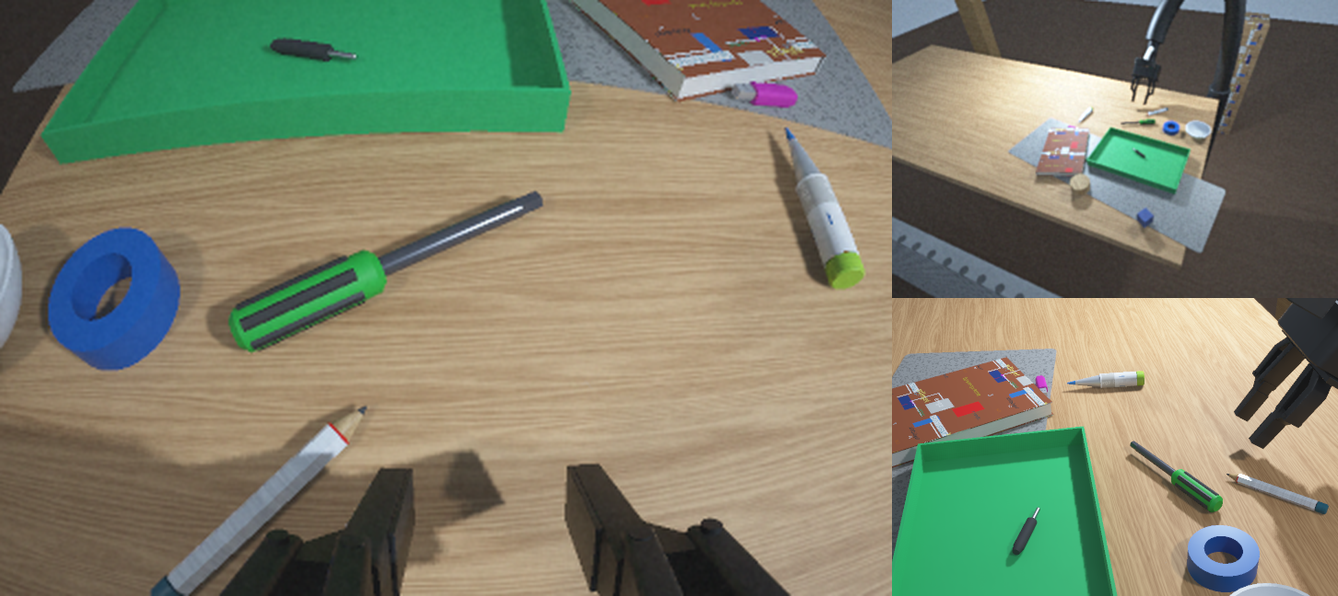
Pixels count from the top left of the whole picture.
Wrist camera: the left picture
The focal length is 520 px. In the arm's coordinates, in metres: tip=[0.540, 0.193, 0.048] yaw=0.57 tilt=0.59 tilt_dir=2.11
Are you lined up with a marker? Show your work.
Marker: at (825, 220)
Where the gripper would land: (485, 508)
Error right in the picture ≈ 0.161 m
Error up in the picture ≈ 0.109 m
Picture right, in the arm's axes = (cos(yaw), sin(yaw)) = (cos(0.57), sin(0.57)) = (0.842, 0.540)
Picture up, in the arm's axes = (-sin(yaw), cos(yaw)) = (-0.540, 0.842)
Move = error right · picture right + error up · picture up = 0.161 · (0.842, 0.540) + 0.109 · (-0.540, 0.842) = (0.077, 0.179) m
Goal = tip + move = (0.540, 0.193) + (0.077, 0.179) = (0.617, 0.372) m
Distance to move = √(0.077² + 0.179²) = 0.195 m
Lined up (within 0.02 m)? 0.195 ≥ 0.02, so no
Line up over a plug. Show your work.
Plug: at (308, 49)
Where the gripper would land: (485, 508)
Error right in the picture ≈ -0.094 m
Error up in the picture ≈ 0.230 m
Picture right, in the arm's axes = (cos(yaw), sin(yaw)) = (cos(0.57), sin(0.57)) = (0.842, 0.540)
Picture up, in the arm's axes = (-sin(yaw), cos(yaw)) = (-0.540, 0.842)
Move = error right · picture right + error up · picture up = -0.094 · (0.842, 0.540) + 0.230 · (-0.540, 0.842) = (-0.203, 0.143) m
Goal = tip + move = (0.540, 0.193) + (-0.203, 0.143) = (0.337, 0.336) m
Distance to move = √((-0.203)² + 0.143²) = 0.248 m
Lined up already (within 0.02 m)? 0.248 ≥ 0.02, so no
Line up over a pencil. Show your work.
Pencil: at (255, 511)
Where the gripper would land: (485, 508)
Error right in the picture ≈ -0.073 m
Error up in the picture ≈ -0.006 m
Picture right, in the arm's axes = (cos(yaw), sin(yaw)) = (cos(0.57), sin(0.57)) = (0.842, 0.540)
Picture up, in the arm's axes = (-sin(yaw), cos(yaw)) = (-0.540, 0.842)
Move = error right · picture right + error up · picture up = -0.073 · (0.842, 0.540) + (-0.006) · (-0.540, 0.842) = (-0.058, -0.044) m
Goal = tip + move = (0.540, 0.193) + (-0.058, -0.044) = (0.482, 0.149) m
Distance to move = √((-0.058)² + (-0.044)²) = 0.073 m
Lined up already (within 0.02 m)? 0.073 ≥ 0.02, so no
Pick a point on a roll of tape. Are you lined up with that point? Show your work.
Roll of tape: at (132, 318)
Where the gripper would land: (485, 508)
Error right in the picture ≈ -0.131 m
Error up in the picture ≈ 0.058 m
Picture right, in the arm's axes = (cos(yaw), sin(yaw)) = (cos(0.57), sin(0.57)) = (0.842, 0.540)
Picture up, in the arm's axes = (-sin(yaw), cos(yaw)) = (-0.540, 0.842)
Move = error right · picture right + error up · picture up = -0.131 · (0.842, 0.540) + 0.058 · (-0.540, 0.842) = (-0.142, -0.022) m
Goal = tip + move = (0.540, 0.193) + (-0.142, -0.022) = (0.398, 0.171) m
Distance to move = √((-0.142)² + (-0.022)²) = 0.144 m
Lined up (within 0.02 m)? 0.144 ≥ 0.02, so no
